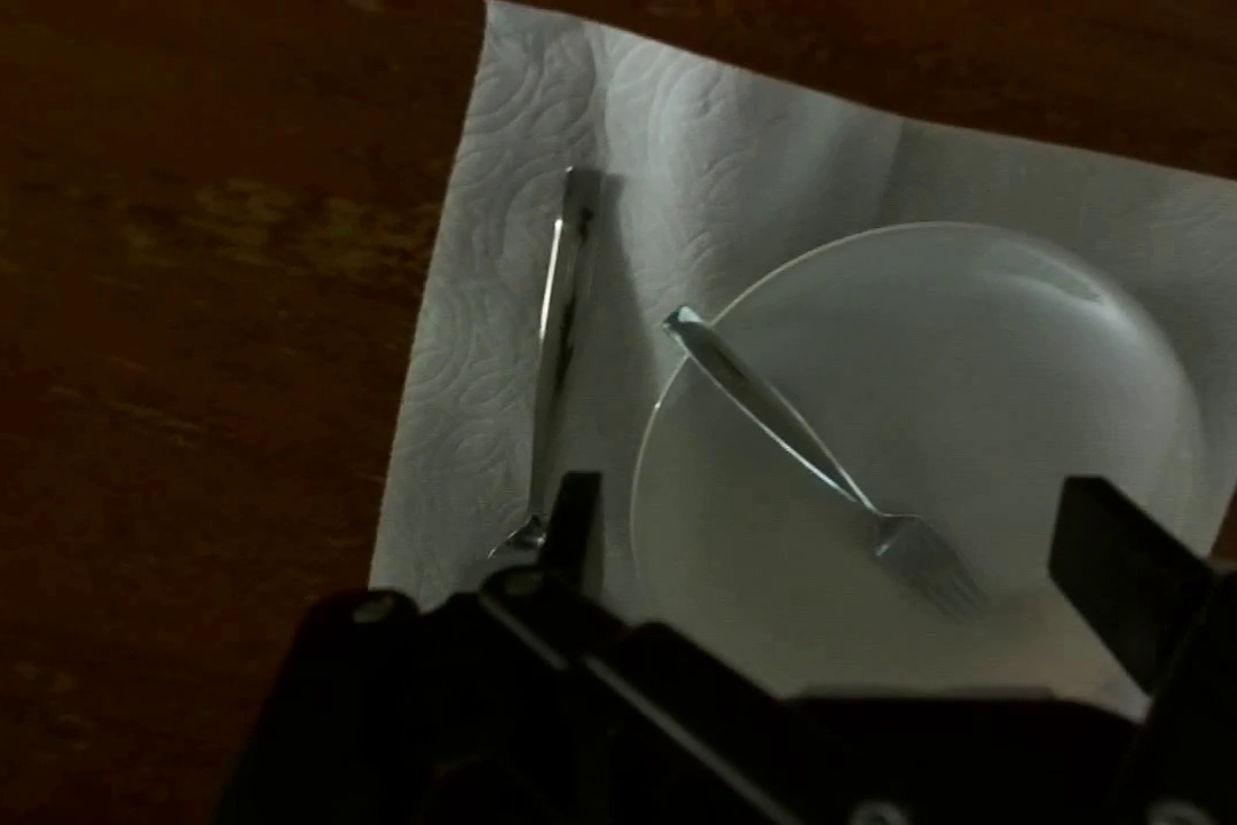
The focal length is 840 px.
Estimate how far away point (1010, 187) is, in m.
0.314
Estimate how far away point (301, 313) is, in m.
0.328
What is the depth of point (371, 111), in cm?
31.1
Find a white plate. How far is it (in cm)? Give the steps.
Location: (978, 374)
Edges: (642, 445), (1199, 477)
Size in the image = √((1199 - 642)² + (477 - 445)²) = 558 px
Real size ≈ 21.3 cm
Depth = focal length × real size / size in the image = 840 × 21.3 / 558 = 32.1 cm
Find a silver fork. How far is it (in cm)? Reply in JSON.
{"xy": [913, 551], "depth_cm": 34.2}
